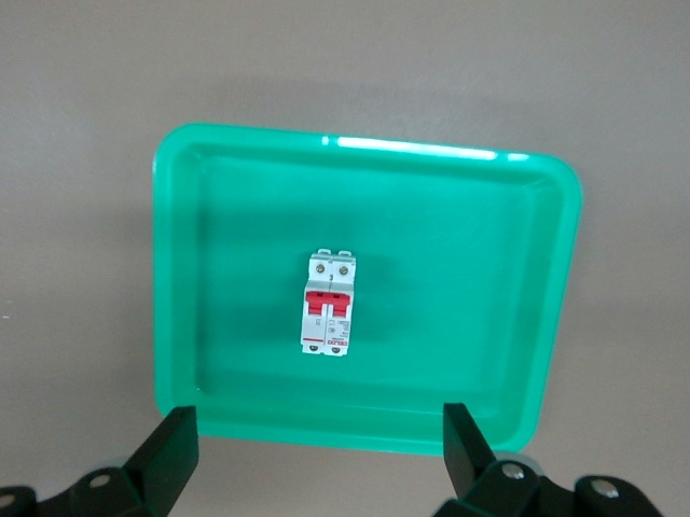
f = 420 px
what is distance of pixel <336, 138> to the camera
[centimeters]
Somewhere near 30.7 cm.
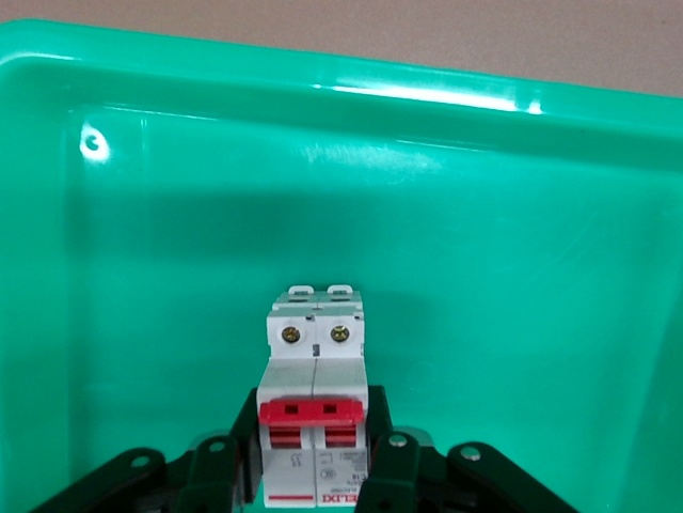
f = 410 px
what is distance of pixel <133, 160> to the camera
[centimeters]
Somewhere near 17.9 cm.
